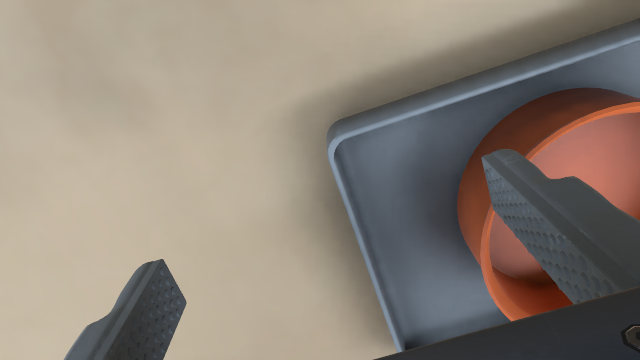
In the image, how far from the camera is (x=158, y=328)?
14.1 centimetres

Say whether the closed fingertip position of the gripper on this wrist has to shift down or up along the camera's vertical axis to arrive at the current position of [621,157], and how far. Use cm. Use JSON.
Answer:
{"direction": "up", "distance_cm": 2.9}

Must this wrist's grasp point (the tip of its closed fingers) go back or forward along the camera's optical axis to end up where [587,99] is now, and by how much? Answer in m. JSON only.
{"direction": "forward", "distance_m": 0.040}

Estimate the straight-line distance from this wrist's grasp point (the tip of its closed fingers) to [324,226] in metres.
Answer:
0.090

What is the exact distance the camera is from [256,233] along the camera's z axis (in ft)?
0.808

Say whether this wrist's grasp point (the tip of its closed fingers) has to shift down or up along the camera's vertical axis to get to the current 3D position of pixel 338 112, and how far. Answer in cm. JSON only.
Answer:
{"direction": "up", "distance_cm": 5.1}

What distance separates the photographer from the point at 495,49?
0.695 ft

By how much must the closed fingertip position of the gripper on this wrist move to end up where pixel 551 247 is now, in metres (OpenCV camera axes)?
(0.052, -0.002, -0.048)

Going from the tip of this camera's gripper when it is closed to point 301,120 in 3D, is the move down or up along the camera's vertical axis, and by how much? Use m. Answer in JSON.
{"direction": "up", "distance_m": 0.047}

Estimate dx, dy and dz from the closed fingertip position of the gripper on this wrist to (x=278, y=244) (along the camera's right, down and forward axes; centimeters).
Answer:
(-2.4, 1.7, 9.4)

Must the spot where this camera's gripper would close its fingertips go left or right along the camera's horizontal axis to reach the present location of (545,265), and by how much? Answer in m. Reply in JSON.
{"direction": "right", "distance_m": 0.055}

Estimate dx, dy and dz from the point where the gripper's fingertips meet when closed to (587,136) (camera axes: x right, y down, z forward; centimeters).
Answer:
(12.7, -3.9, 6.5)

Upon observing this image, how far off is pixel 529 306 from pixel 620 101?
4.06 inches

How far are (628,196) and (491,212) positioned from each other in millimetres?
97

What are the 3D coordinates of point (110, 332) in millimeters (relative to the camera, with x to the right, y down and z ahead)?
(-57, 41, 124)

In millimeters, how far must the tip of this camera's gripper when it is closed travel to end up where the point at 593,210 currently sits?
81

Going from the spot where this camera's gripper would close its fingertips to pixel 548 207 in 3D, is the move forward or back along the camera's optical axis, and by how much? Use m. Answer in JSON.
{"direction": "back", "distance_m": 0.048}

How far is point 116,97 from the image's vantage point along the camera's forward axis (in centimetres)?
21.9

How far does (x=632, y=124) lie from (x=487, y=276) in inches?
4.12

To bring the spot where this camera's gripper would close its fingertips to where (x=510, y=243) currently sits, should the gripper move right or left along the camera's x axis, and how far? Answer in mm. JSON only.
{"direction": "right", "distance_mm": 99}
